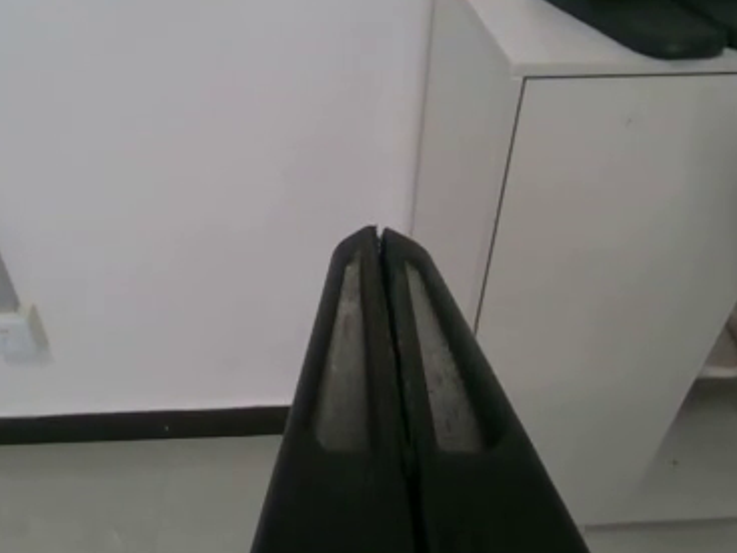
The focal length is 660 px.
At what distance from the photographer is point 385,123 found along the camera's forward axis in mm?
809

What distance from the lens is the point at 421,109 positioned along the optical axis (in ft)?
2.63

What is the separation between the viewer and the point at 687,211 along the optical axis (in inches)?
22.80

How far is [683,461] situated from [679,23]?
0.73 meters

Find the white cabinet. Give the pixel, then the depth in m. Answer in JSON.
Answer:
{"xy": [649, 211], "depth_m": 0.572}

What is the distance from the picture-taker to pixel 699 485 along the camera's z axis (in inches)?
38.73

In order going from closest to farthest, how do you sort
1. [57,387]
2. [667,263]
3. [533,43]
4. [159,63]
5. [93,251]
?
[533,43] → [667,263] → [159,63] → [93,251] → [57,387]

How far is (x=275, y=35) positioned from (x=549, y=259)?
0.40 m

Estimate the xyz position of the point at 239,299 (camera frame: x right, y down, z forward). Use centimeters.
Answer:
(-19.5, 3.5, 96.1)

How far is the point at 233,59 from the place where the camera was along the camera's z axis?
742 mm

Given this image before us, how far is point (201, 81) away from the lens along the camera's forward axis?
75.2 centimetres

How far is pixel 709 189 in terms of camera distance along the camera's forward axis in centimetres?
56.7

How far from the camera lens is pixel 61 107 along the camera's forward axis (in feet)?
2.45

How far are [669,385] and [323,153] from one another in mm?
489

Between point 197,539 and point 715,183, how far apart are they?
2.876 feet

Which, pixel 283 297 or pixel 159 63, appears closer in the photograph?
pixel 159 63

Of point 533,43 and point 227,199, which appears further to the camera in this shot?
point 227,199

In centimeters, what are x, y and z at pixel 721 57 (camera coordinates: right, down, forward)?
(26.0, -16.2, 49.4)
